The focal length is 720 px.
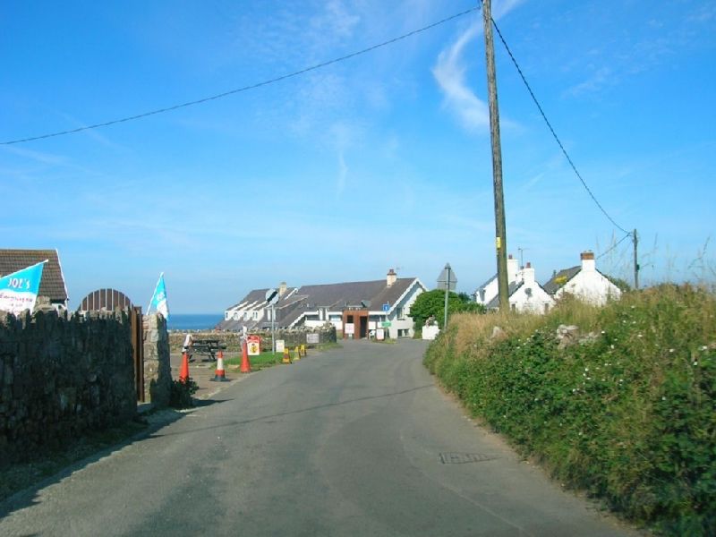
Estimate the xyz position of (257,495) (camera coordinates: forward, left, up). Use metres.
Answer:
(7.55, 1.05, -2.37)

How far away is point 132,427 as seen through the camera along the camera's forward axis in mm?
12047

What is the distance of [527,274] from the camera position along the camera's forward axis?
5288 cm

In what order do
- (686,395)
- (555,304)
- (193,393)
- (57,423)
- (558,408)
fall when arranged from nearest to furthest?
(686,395) < (558,408) < (57,423) < (555,304) < (193,393)

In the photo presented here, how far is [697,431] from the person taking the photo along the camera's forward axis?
5.50m

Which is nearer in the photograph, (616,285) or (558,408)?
(558,408)

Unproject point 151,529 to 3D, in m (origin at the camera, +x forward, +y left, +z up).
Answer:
(6.37, 1.82, -2.30)

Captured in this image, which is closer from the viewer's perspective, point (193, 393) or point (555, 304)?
point (555, 304)

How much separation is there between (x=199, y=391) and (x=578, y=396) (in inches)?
514

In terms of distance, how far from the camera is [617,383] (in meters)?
6.85

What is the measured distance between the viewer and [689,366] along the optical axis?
19.4 ft

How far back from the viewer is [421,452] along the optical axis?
10.1 m

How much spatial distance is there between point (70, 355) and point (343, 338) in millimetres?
63587

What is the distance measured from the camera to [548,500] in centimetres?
730

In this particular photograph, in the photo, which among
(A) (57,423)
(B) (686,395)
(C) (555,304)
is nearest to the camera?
(B) (686,395)

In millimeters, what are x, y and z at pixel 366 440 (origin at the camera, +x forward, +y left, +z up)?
(10961, -129, -2617)

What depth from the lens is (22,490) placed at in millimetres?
7715

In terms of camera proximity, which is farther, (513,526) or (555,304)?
(555,304)

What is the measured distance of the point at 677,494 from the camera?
5.60 m

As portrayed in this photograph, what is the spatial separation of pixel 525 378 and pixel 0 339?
21.1 feet

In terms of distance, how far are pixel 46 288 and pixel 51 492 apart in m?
23.4

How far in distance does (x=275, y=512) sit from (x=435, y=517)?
1.52 meters

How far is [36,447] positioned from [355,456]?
406cm
